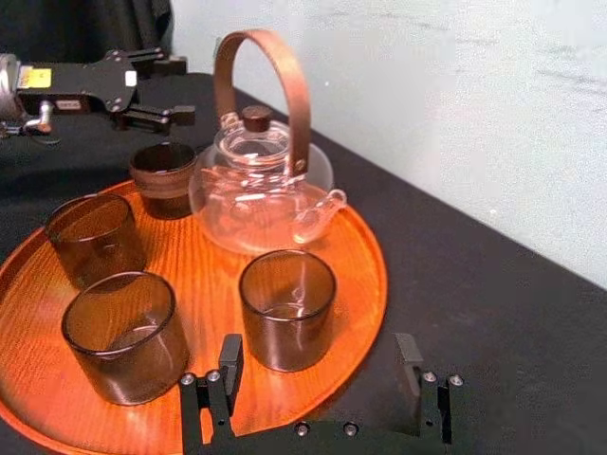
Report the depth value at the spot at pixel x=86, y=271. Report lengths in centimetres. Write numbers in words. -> Thirty centimetres
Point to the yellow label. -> x=35, y=77
